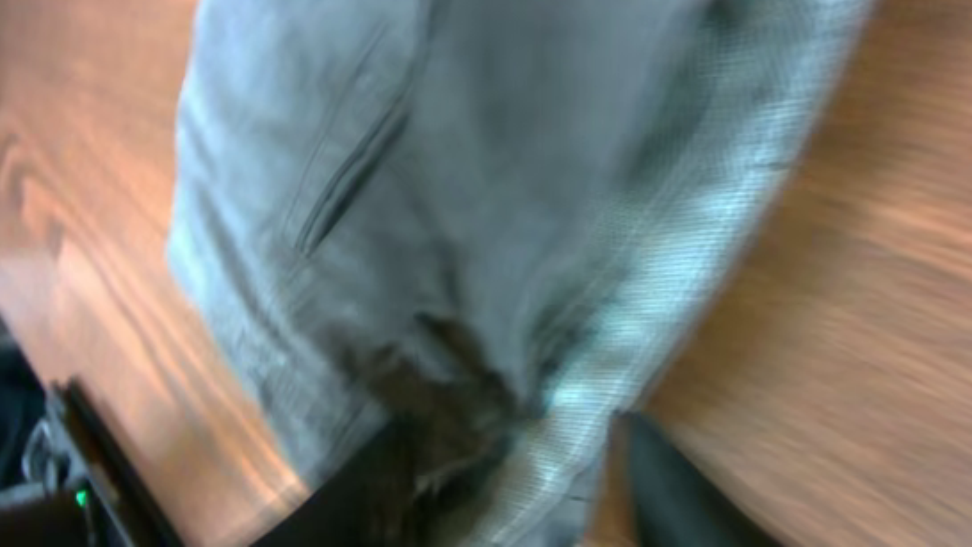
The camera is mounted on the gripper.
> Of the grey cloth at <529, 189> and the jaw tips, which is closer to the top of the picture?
the grey cloth at <529, 189>
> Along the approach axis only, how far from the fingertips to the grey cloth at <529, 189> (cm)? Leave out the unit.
12.4
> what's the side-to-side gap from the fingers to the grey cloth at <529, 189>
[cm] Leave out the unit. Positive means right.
0.2
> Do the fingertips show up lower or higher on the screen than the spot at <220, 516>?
higher
